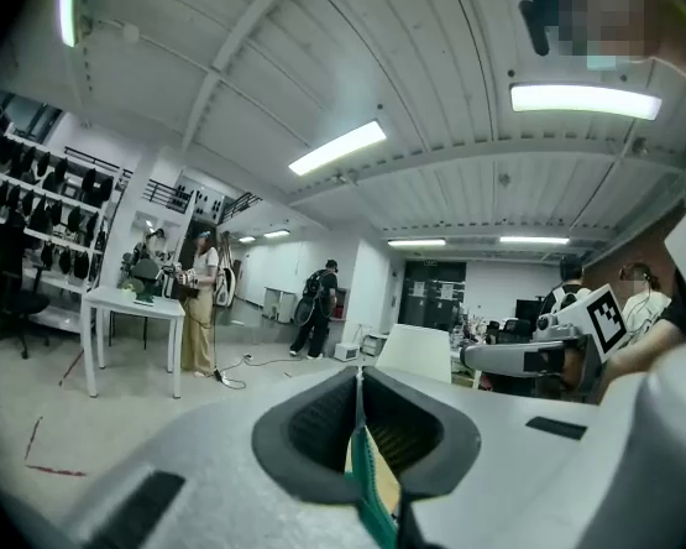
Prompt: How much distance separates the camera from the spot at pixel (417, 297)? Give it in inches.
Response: 190.9 inches, roughly.

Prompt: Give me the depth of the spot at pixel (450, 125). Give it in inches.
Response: I'd say 54.8 inches.

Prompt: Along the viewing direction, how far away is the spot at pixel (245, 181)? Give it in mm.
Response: About 2925 millimeters.

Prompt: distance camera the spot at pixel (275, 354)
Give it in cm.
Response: It's 295.3 centimeters away.

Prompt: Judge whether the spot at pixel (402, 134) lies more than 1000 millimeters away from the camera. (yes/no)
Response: yes

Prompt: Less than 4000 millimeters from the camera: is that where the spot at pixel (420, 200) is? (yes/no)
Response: yes

